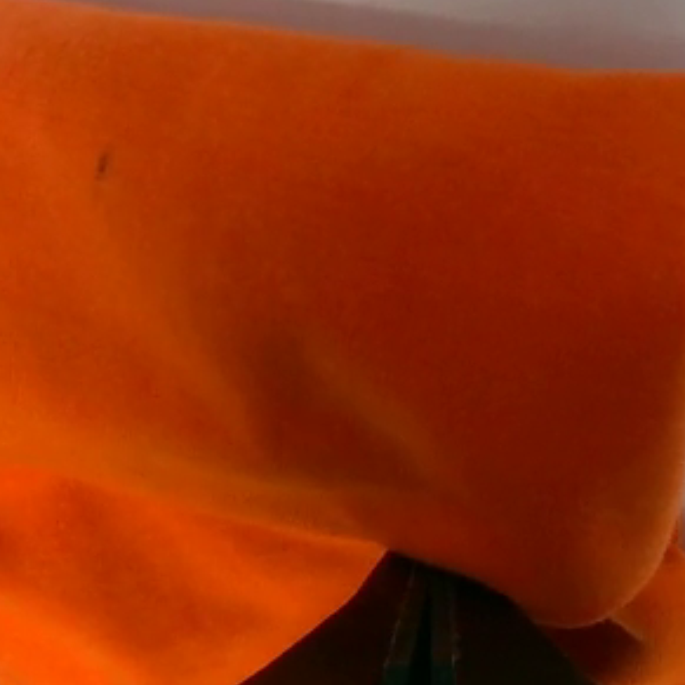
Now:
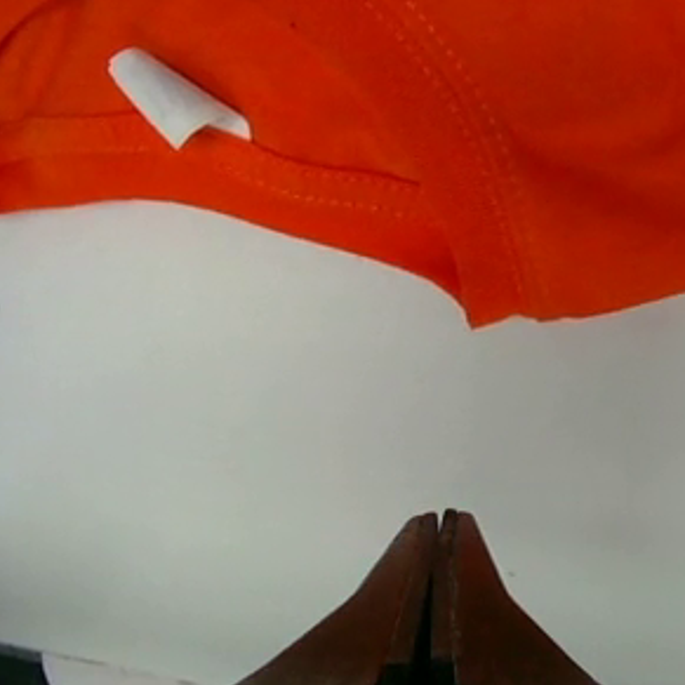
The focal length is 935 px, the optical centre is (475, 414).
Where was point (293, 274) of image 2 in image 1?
out of view
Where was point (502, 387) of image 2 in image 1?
out of view
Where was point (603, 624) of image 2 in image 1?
out of view
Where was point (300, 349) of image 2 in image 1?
out of view
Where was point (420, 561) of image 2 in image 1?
on the gripper
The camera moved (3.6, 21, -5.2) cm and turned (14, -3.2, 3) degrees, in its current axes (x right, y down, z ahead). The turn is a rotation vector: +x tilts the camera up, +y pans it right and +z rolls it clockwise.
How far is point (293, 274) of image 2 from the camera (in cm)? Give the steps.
In image 1: out of view, so can't triangulate
Depth by eye ~ 28.8 cm
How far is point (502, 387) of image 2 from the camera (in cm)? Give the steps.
In image 1: out of view, so can't triangulate
Depth by eye ~ 28.4 cm
